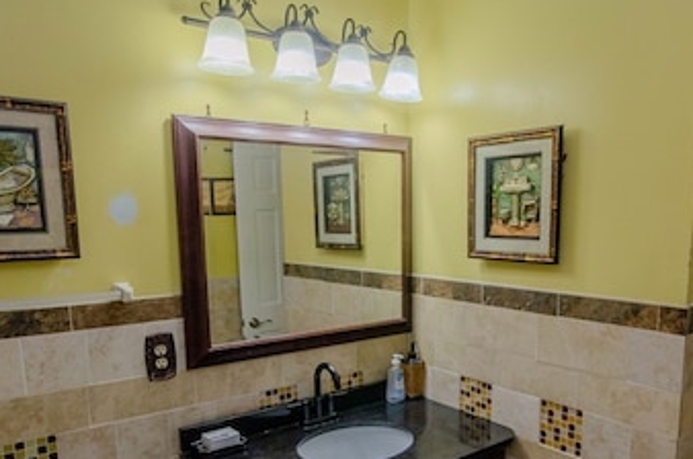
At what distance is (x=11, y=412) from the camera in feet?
4.87

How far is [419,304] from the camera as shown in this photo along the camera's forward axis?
2.20 m

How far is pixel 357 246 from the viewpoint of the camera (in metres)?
2.13

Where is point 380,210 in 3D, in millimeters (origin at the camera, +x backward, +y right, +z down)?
(-2169, 129, -62)

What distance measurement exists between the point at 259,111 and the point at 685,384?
1473 mm

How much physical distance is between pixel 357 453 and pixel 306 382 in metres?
0.31

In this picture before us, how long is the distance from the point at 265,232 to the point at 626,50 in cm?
117

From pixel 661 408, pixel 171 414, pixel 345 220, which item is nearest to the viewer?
pixel 661 408

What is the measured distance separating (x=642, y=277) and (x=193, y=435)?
4.51 feet

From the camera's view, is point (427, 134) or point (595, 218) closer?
point (595, 218)

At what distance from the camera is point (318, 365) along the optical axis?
197 centimetres

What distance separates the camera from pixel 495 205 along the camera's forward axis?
188 cm

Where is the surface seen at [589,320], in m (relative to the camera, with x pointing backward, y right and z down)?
(-1.62, 0.70, 0.27)

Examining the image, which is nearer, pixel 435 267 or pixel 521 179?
pixel 521 179

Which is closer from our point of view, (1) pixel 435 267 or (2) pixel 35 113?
(2) pixel 35 113

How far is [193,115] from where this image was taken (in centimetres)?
178

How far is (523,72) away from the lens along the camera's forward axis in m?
1.83

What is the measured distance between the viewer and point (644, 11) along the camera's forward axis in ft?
5.07

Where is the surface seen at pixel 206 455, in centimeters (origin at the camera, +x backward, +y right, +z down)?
(-167, -42, 68)

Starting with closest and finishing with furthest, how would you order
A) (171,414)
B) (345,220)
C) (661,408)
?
(661,408), (171,414), (345,220)

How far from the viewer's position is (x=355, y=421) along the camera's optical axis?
1947 mm

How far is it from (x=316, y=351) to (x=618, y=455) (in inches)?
40.0

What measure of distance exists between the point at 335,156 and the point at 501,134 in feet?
1.88
